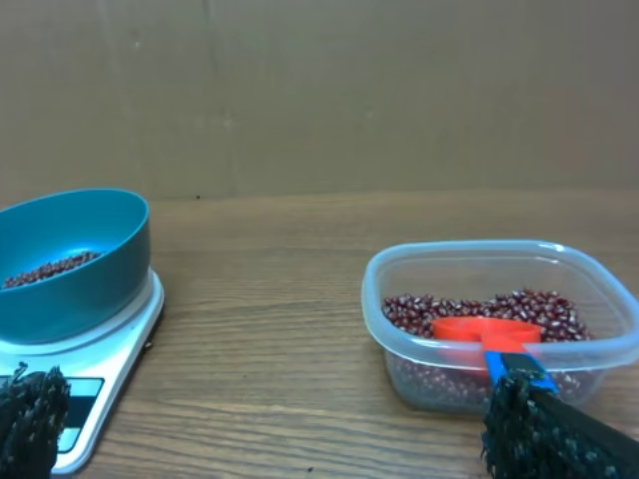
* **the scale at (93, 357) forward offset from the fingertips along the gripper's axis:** 189 mm
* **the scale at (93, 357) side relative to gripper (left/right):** left
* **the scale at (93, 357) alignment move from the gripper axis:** 145 mm to the left, then 150 mm down
